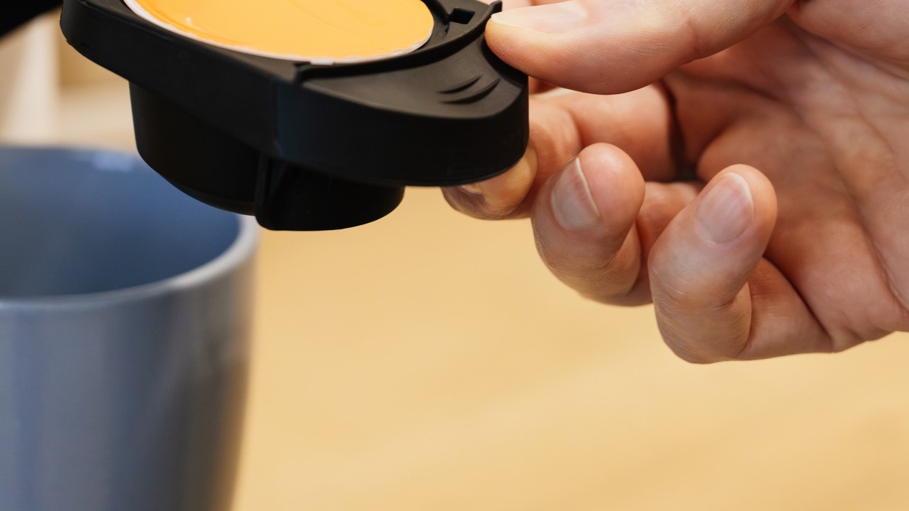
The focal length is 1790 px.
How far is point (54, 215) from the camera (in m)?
0.373
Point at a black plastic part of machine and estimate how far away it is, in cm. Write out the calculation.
Location: (303, 105)
Opposite edges: (67, 36), (522, 142)
Apparent size = sqrt((522 - 67)**2 + (142 - 36)**2) = 467 px
Real size ~ 7.0 cm
Depth = focal length * real size / apparent size = 1790 * 7.0 / 467 = 26.8 cm
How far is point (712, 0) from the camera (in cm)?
32.6
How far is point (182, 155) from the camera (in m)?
0.282
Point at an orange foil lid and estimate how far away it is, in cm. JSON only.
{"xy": [276, 5], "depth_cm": 29.6}
